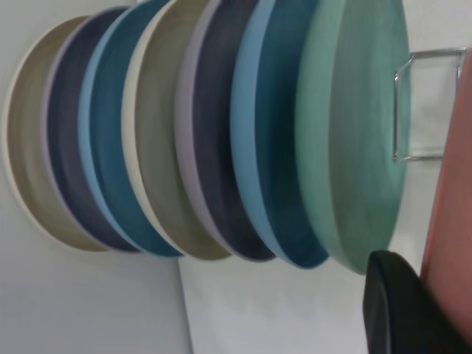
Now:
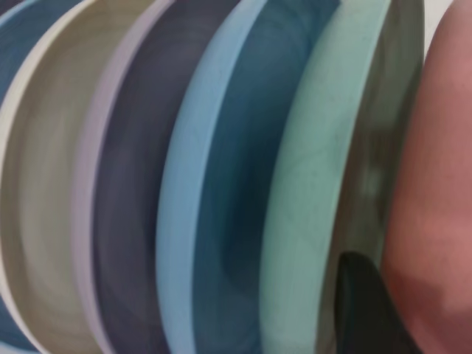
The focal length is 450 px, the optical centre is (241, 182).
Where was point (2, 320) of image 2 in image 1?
[135, 226]
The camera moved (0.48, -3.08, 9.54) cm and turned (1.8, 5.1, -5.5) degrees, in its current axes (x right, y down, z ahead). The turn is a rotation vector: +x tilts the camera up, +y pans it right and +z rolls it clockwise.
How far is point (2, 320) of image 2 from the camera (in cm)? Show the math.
In image 1: (135, 226)
Lens distortion: small
Without the rotation = (135, 226) rotated by (-1.8, -5.1, 5.5) degrees = (87, 229)
Shift in y = 229 - 320 = -91 px
Pixels from centre = 229 - 182 = 47 px
Depth = (focal length * move down - pixels from centre * move ahead) / shift = (450 * (-3.08) - 47 * 9.54) / (-91) = (-1386 - 448.38) / (-91) = -1834.38 / (-91) = 20.2 cm
